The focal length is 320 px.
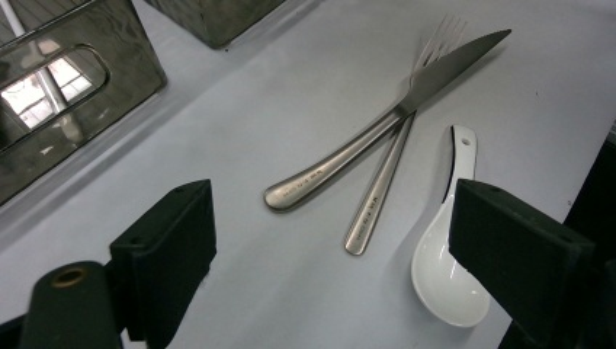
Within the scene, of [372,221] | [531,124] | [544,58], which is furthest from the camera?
[544,58]

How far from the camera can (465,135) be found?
0.214 metres

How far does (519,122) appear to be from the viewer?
23.1 cm

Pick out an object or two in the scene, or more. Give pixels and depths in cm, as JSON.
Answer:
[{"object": "table", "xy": [218, 124], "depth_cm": 21.7}, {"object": "knife", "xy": [378, 124], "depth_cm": 22.0}]

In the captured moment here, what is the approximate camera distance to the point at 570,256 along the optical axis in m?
0.061

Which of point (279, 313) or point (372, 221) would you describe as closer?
point (279, 313)

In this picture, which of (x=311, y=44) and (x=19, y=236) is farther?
(x=311, y=44)

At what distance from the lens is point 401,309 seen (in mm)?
174

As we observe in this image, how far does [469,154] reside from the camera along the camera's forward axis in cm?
20.4

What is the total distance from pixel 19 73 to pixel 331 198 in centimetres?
17.1

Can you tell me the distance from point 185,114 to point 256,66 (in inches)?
2.56

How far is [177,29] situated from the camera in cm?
25.1

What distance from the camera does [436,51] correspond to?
25.7 centimetres

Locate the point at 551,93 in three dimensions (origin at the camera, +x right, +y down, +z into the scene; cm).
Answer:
(19.1, -6.4, 24.5)

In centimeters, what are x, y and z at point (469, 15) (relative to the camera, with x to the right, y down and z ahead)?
(14.3, -14.1, 27.7)

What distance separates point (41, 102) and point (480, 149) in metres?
0.268

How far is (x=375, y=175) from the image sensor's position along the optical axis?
207 mm

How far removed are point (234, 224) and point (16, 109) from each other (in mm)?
125
